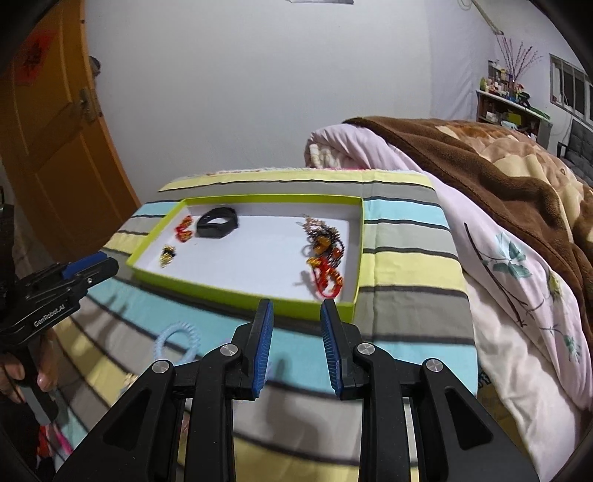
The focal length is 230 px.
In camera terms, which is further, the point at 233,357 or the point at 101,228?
the point at 101,228

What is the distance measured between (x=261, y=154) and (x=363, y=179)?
107.7 centimetres

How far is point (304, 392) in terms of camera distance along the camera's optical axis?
150 mm

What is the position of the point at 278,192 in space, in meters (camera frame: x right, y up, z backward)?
(-0.028, 0.092, -0.365)

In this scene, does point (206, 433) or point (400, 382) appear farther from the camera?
point (400, 382)

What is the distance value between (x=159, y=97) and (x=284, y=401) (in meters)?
1.397

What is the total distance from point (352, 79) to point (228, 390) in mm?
1517

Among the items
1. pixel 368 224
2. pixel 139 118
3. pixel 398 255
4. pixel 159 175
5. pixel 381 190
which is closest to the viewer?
pixel 398 255

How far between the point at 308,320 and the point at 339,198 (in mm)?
155

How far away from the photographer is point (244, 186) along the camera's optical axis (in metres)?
0.401

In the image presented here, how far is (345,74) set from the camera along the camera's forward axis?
1.043m

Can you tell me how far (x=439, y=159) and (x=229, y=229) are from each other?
1.681ft

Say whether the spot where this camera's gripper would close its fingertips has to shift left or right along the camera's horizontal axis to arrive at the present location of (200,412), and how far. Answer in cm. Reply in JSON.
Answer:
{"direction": "left", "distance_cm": 2.8}

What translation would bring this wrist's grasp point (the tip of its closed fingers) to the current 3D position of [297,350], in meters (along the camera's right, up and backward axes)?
(0.001, -0.048, -0.047)

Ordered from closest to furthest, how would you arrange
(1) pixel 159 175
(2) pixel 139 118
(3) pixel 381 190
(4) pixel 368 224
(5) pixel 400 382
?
1. (5) pixel 400 382
2. (4) pixel 368 224
3. (3) pixel 381 190
4. (2) pixel 139 118
5. (1) pixel 159 175

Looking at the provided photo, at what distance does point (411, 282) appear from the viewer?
19.9cm

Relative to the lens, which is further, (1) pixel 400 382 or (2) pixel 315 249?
(2) pixel 315 249

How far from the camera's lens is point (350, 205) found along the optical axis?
273mm

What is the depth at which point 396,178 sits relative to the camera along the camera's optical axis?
1.130ft

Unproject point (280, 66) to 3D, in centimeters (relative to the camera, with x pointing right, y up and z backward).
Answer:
(-8.0, 99.1, -95.1)

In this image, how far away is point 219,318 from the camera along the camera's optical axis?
8.17 inches

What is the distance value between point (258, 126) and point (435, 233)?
47.58 inches

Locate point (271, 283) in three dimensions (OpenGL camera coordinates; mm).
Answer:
(-25, -35, -230)

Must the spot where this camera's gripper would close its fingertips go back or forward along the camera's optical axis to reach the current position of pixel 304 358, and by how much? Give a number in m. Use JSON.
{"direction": "forward", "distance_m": 0.041}

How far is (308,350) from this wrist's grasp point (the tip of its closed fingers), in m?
0.066

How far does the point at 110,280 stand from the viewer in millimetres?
270

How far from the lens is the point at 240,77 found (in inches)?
37.11
